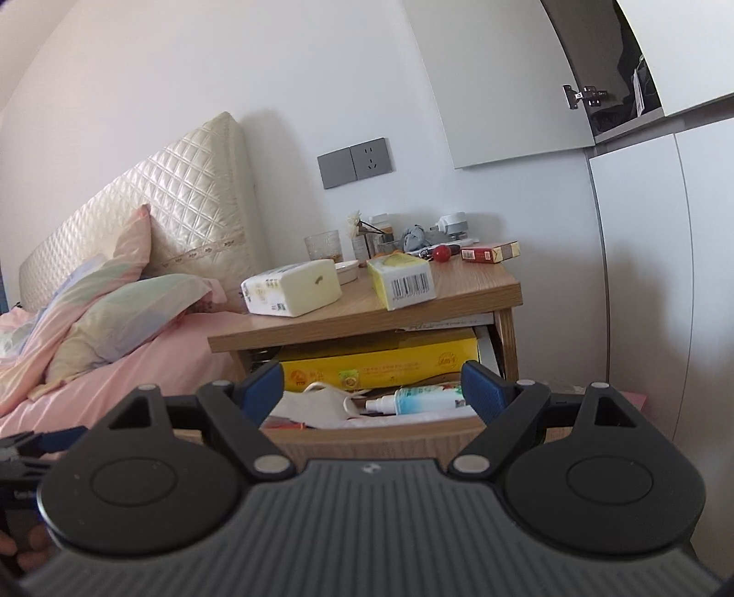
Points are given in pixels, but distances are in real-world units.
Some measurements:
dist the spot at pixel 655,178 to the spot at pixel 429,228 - 0.507 metres
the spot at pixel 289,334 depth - 0.394 metres
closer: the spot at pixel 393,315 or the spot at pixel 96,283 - The spot at pixel 393,315
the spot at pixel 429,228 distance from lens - 0.776 metres
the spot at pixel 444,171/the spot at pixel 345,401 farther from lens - The spot at pixel 444,171
